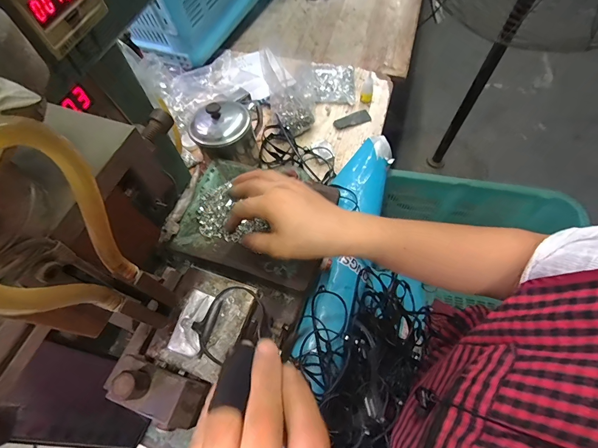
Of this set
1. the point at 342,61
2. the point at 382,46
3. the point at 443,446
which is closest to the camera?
the point at 443,446

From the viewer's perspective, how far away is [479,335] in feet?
1.015

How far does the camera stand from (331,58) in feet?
2.966

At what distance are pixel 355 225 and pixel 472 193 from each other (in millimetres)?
1179

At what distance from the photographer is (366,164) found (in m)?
0.585

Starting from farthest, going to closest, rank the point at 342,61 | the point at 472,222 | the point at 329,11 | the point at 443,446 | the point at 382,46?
the point at 472,222 > the point at 329,11 > the point at 382,46 > the point at 342,61 > the point at 443,446

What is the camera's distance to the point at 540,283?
266mm

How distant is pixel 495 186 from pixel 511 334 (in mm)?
1149

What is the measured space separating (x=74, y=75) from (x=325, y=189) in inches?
12.62

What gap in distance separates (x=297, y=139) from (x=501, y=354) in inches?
19.67

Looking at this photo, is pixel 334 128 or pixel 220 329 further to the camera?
pixel 334 128

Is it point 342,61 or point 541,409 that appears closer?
point 541,409

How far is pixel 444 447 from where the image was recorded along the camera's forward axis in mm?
251

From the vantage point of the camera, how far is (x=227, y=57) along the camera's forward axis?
731mm

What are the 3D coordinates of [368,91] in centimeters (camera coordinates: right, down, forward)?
(15.2, -28.8, 70.1)

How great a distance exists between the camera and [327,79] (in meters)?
0.732

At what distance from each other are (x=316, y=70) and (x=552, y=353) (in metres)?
0.706

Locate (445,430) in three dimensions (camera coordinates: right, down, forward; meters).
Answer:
(0.118, 0.166, 0.259)

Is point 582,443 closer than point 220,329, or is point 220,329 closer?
point 582,443

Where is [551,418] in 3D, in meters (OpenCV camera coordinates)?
(0.161, 0.124, 0.205)

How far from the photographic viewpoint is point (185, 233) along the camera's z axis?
0.443 metres

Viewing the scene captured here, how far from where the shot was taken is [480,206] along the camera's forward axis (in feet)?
4.534

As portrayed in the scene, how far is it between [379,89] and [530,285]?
0.629 meters
